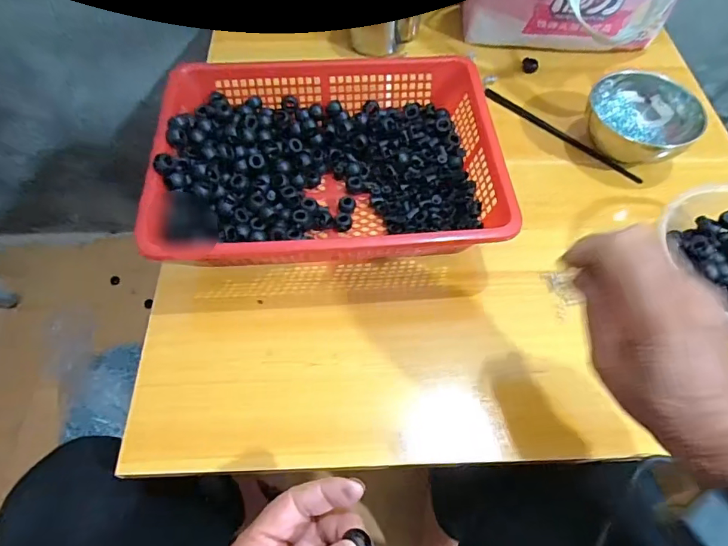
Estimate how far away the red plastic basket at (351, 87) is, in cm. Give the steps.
Edge pixels: (135, 218), (519, 206)
True size ≈ 36.1 cm
Size in the image = sqrt((519 - 135)^2 + (218 - 206)^2) = 384 px
Focal length ≈ 480 px
Distance = focal length * true size / size in the image = 480 * 36.1 / 384 = 45.1 cm
